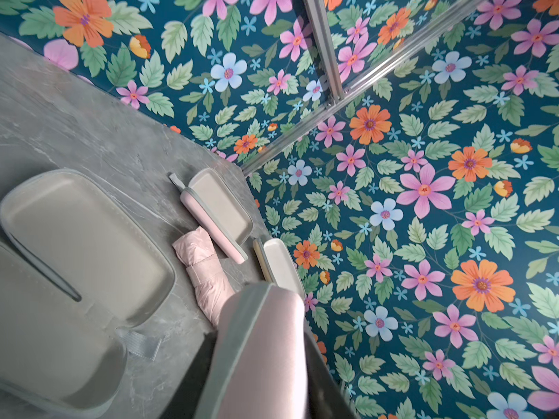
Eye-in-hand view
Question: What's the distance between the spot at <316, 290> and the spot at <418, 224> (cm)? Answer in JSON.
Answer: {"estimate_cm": 36}

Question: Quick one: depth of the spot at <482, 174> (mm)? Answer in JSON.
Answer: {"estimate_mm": 658}

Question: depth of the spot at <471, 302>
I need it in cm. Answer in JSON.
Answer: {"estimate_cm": 64}

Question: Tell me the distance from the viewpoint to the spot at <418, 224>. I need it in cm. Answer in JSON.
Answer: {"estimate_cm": 70}

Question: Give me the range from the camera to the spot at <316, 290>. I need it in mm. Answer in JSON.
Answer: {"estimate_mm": 797}

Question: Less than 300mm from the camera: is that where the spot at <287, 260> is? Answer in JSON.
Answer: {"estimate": false}

